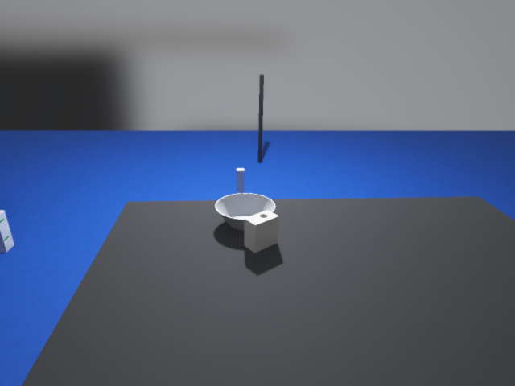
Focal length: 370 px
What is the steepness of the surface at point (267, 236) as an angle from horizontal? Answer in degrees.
90 deg
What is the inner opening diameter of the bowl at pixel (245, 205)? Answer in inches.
6.2 inches
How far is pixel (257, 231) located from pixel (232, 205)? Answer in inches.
8.3 inches
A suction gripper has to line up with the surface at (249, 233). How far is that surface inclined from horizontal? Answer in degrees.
90 deg
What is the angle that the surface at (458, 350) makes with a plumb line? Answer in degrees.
90 deg
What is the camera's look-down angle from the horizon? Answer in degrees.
24 deg
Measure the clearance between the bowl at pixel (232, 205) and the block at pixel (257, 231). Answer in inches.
0.4 inches
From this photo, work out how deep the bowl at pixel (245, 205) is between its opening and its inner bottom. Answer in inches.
1.9 inches
